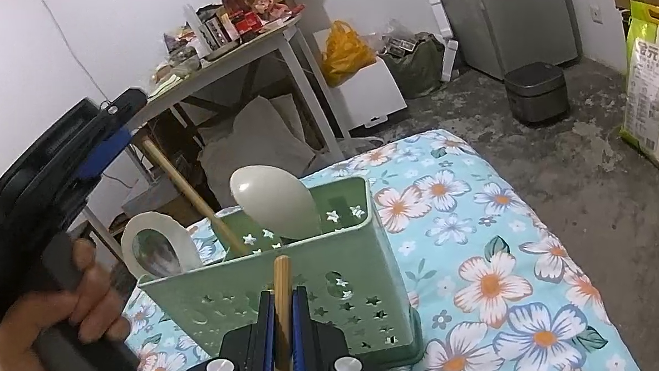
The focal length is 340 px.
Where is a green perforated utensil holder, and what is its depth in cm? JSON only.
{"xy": [316, 290], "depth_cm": 20.9}
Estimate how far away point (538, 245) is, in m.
0.241
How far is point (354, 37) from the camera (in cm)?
171.7
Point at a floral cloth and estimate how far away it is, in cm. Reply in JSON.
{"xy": [534, 296], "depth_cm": 20.8}
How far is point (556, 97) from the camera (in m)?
0.984
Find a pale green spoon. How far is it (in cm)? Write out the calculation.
Location: (278, 201)
Endpoints: (257, 223), (300, 180)
Span in the image = sqrt((300 - 257)**2 + (223 - 180)**2) = 61 px
Physical span ~ 3.7 cm
Depth = focal length * physical span / span in the image = 340 * 3.7 / 61 = 20.6 cm
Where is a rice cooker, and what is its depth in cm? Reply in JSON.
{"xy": [534, 95], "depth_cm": 101.3}
